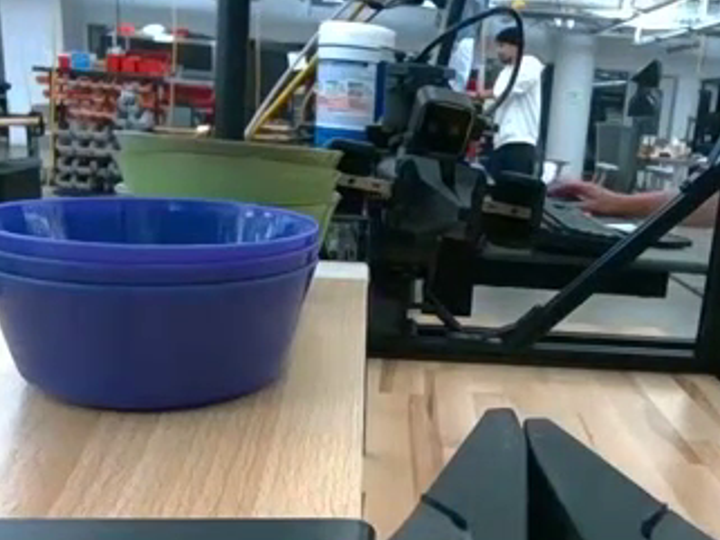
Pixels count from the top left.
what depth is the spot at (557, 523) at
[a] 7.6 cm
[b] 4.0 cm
a
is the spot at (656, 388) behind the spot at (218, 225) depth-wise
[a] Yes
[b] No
a
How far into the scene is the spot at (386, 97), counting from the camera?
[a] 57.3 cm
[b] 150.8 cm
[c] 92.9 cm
a
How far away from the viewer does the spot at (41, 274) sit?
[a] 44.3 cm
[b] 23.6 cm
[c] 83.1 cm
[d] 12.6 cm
b
